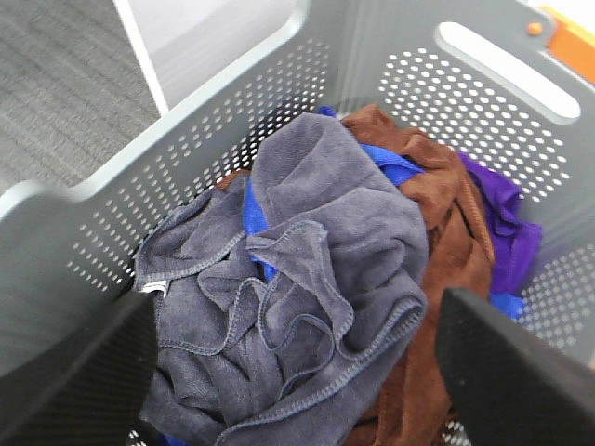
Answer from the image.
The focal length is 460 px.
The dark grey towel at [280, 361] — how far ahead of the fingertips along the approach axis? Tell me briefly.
Roughly 15.5 cm.
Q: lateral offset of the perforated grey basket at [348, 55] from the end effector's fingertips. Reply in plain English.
For the perforated grey basket at [348, 55]: 5.0 cm to the right.
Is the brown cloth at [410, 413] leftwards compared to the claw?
no
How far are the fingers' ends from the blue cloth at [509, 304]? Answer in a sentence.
The gap is 29.4 cm.
